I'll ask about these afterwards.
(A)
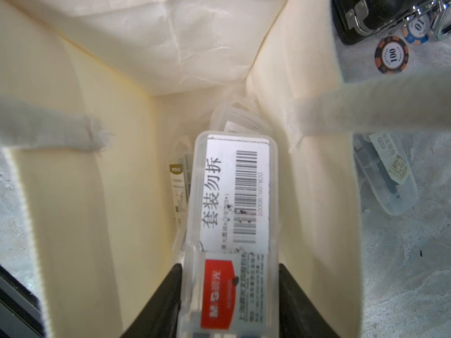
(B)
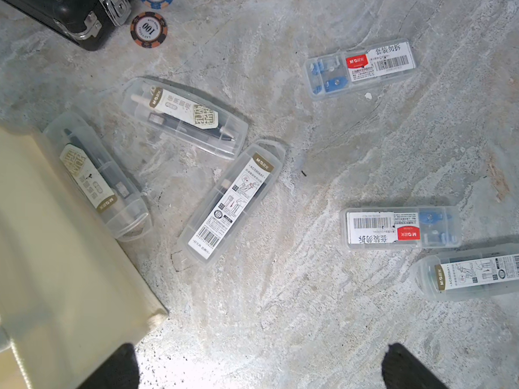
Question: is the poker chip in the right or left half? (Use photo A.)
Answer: Right.

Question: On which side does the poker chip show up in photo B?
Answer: Left.

